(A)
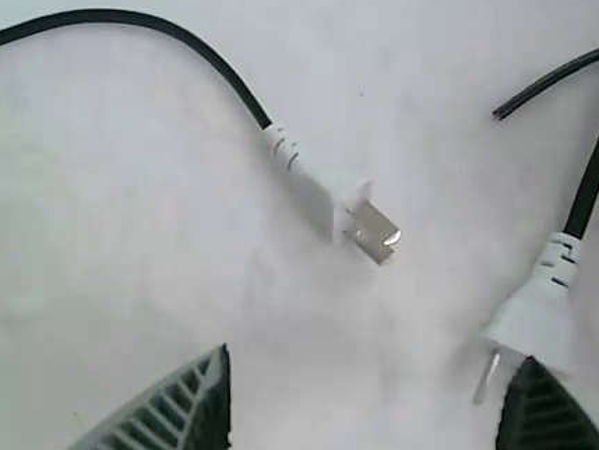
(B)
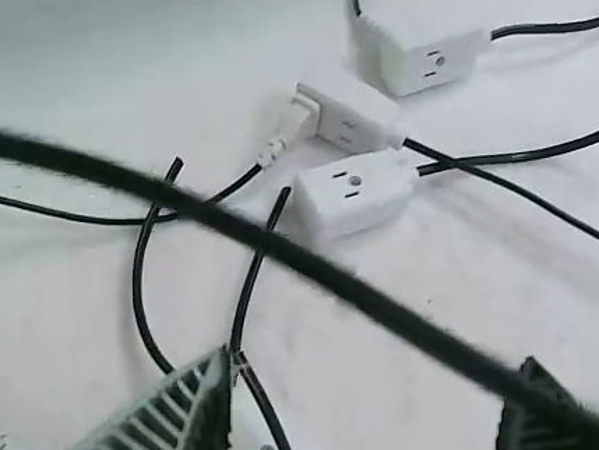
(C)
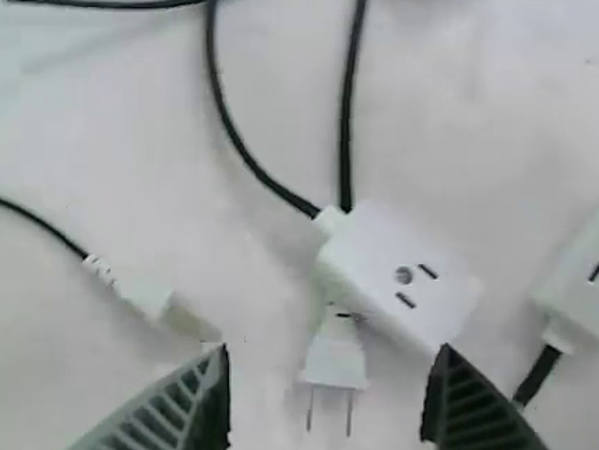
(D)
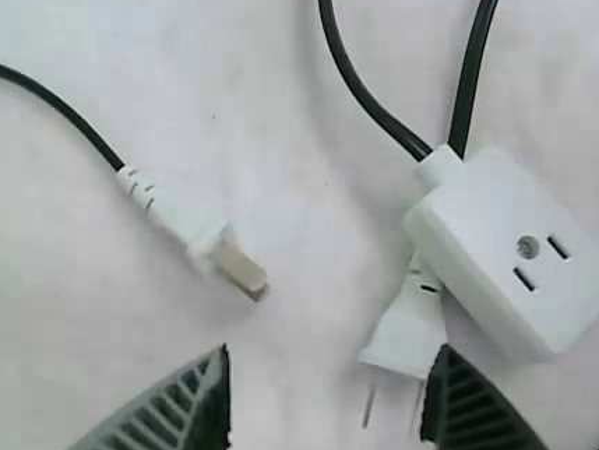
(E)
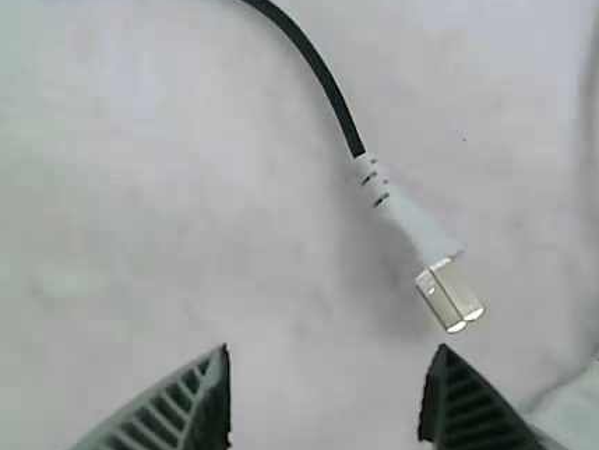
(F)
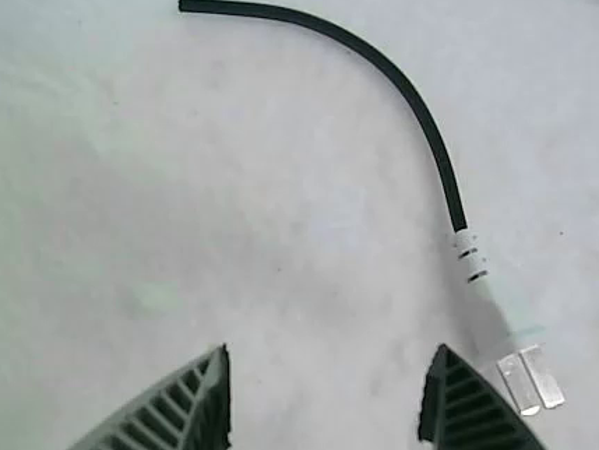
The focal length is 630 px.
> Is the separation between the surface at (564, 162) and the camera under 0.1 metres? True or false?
false
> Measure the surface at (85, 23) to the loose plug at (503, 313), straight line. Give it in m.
approximately 0.153 metres
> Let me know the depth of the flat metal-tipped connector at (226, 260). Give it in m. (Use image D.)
approximately 0.162 metres
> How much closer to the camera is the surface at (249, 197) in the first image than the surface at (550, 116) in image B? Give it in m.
0.145 metres
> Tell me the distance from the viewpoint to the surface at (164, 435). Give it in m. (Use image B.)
approximately 0.098 metres
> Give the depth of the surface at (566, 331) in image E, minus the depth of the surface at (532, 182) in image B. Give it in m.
-0.136 metres
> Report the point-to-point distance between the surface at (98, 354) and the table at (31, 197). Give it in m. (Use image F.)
approximately 0.052 metres
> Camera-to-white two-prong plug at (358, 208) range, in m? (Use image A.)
approximately 0.170 metres
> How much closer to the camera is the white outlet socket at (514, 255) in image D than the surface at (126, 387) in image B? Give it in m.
0.098 metres
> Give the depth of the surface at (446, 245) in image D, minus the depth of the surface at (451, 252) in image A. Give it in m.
-0.029 metres
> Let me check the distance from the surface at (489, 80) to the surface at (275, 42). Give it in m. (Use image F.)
approximately 0.068 metres
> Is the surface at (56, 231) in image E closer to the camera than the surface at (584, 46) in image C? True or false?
true
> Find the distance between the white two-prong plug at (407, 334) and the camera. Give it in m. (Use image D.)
approximately 0.163 metres
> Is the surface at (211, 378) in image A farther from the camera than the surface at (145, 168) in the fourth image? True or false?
false
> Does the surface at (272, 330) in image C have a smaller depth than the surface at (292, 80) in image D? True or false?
false
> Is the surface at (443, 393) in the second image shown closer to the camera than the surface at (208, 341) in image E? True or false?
false
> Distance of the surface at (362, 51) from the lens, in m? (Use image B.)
approximately 0.362 metres
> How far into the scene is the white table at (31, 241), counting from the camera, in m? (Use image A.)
approximately 0.195 metres
